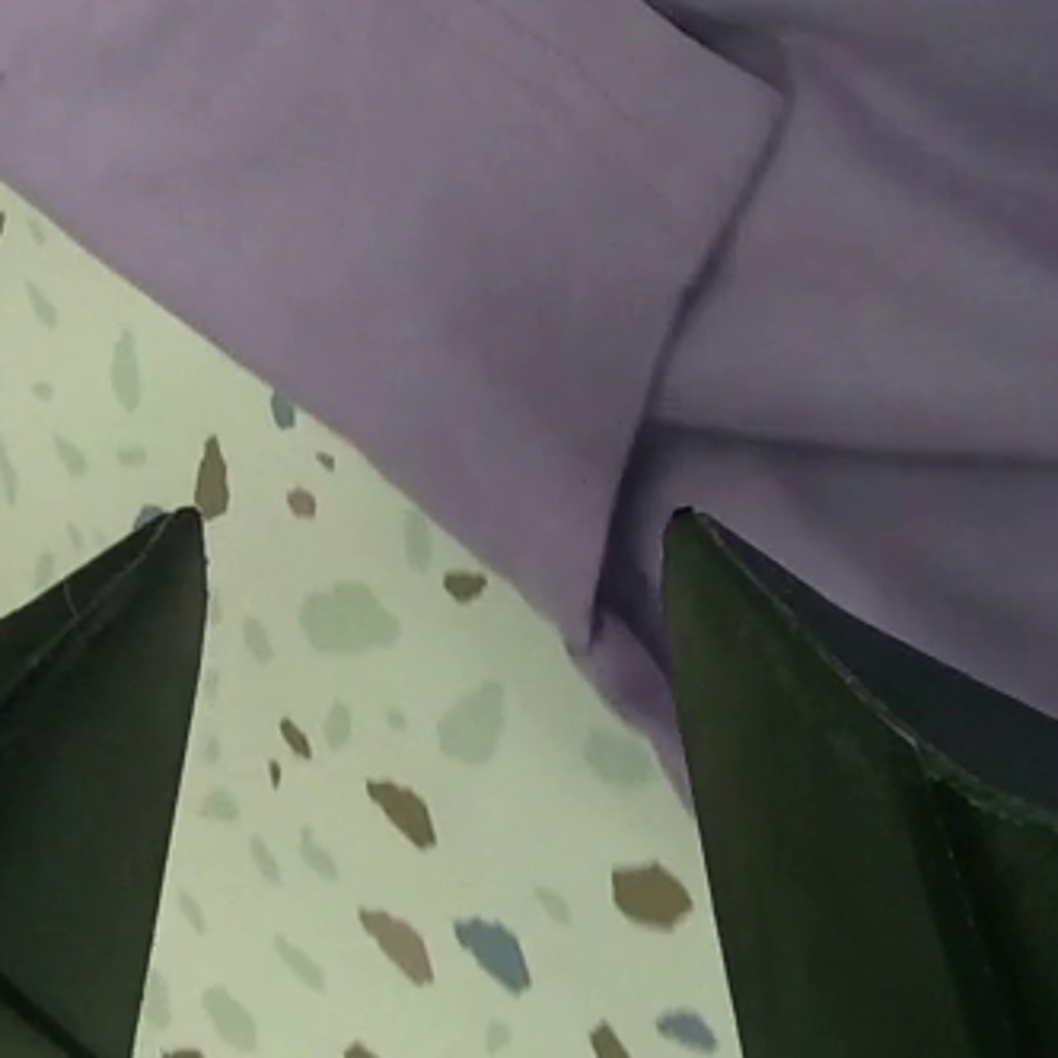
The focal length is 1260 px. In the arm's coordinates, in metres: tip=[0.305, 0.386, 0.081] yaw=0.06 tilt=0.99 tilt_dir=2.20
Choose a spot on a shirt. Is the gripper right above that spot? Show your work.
Shirt: pixel (450, 154)
Going straight down, the gripper lands at: (671, 482)
Error right in the image ~ -0.047 m
Error up in the image ~ 0.053 m
Image right, in the arm's axes = (cos(yaw), sin(yaw)) = (cos(0.06), sin(0.06)) = (0.998, 0.060)
Image up, in the arm's axes = (-sin(yaw), cos(yaw)) = (-0.060, 0.998)
Move = error right * image right + error up * image up = -0.047 * (0.998, 0.060) + 0.053 * (-0.060, 0.998) = (-0.050, 0.050) m
Goal = tip + move = (0.305, 0.386) + (-0.050, 0.050) = (0.255, 0.436) m
Distance to move = sqrt((-0.050)**2 + 0.050**2) = 0.071 m
Lined up (within 0.02 m)? 0.071 >= 0.02, so no
